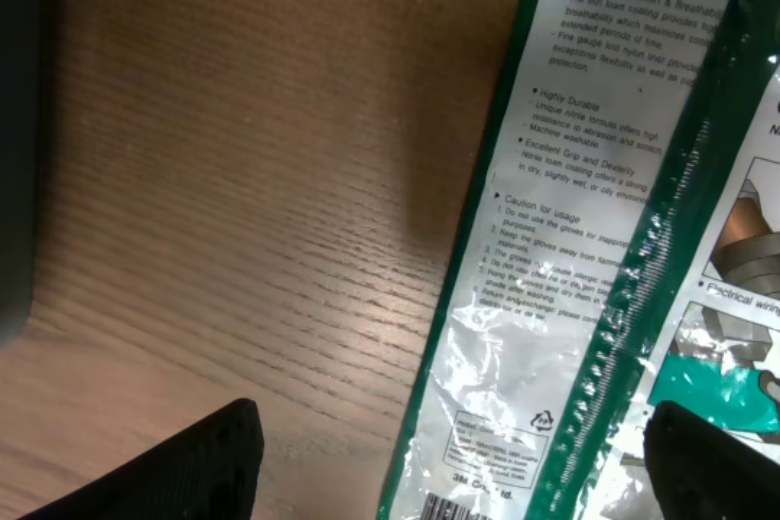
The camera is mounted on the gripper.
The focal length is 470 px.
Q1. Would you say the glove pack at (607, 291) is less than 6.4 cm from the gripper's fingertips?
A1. No.

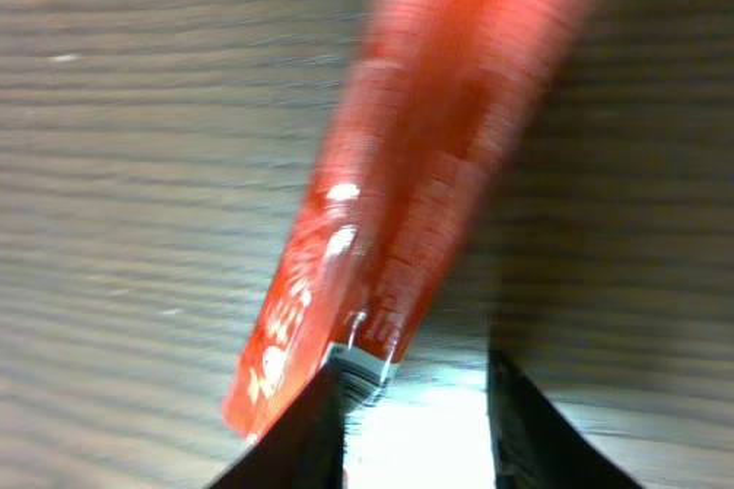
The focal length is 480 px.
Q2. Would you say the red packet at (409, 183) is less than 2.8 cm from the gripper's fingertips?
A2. No.

